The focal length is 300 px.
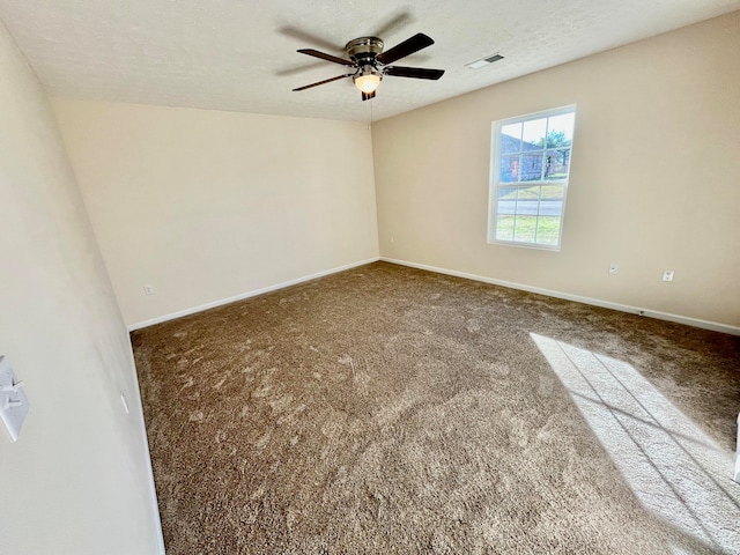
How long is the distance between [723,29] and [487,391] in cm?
318

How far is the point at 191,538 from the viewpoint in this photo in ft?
4.47

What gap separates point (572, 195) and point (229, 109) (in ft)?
13.3

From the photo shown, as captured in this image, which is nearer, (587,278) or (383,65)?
(383,65)

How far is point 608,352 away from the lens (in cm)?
249

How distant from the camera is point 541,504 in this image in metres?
1.40

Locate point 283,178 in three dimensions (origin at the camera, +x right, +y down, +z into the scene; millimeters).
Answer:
(-1247, -1431, 4395)

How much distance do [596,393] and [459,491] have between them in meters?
1.27

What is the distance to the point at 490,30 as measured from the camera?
86.6 inches

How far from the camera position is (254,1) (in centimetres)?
167

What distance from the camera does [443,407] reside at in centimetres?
202

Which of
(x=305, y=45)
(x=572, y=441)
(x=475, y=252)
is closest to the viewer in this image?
(x=572, y=441)

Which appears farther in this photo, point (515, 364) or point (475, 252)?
point (475, 252)

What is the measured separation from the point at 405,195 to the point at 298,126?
1910mm

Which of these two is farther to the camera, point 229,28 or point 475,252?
point 475,252

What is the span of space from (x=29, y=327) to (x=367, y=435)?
1.61 metres

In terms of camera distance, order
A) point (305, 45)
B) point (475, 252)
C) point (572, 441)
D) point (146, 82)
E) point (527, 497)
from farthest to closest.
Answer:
1. point (475, 252)
2. point (146, 82)
3. point (305, 45)
4. point (572, 441)
5. point (527, 497)

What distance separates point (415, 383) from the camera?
2279 mm

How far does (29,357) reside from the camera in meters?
0.67

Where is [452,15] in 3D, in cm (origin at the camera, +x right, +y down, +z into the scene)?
(54, -170, 197)

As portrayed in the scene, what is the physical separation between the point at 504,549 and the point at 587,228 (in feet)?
10.1

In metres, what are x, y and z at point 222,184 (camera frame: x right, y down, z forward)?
(-1.89, -1.19, 3.89)

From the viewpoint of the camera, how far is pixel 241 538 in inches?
53.0
